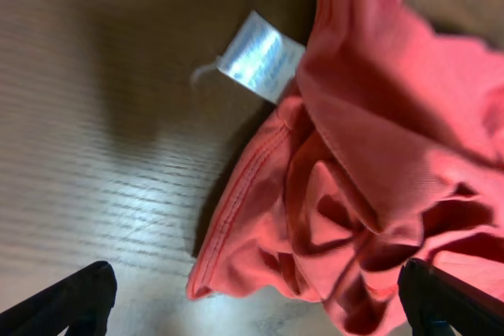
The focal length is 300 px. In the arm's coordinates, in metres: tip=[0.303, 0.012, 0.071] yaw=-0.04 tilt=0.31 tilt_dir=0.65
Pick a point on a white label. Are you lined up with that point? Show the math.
White label: pixel (262, 55)
Going straight down, the gripper lands at: (224, 197)
Gap right in the image ≈ 0.022 m
Gap up in the image ≈ 0.074 m
Image right, in the arm's axes = (cos(yaw), sin(yaw)) = (cos(-0.04), sin(-0.04)) = (0.999, -0.040)
Image up, in the arm's axes = (-sin(yaw), cos(yaw)) = (0.040, 0.999)
Move = gap right * image right + gap up * image up = 0.022 * (0.999, -0.040) + 0.074 * (0.040, 0.999) = (0.025, 0.073) m
New position = tip + move = (0.303, 0.012) + (0.025, 0.073) = (0.328, 0.085) m
Distance to move = sqrt(0.025^2 + 0.073^2) = 0.077 m
Lined up (within 0.02 m)? 0.077 >= 0.02, so no
